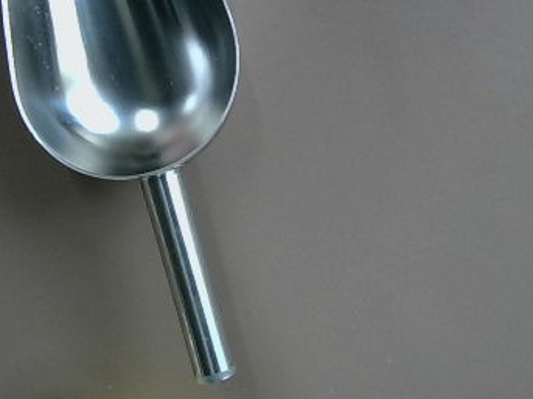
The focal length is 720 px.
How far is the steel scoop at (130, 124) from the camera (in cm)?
30.8
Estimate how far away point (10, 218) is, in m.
0.361
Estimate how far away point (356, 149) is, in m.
0.345
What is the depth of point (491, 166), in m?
0.344
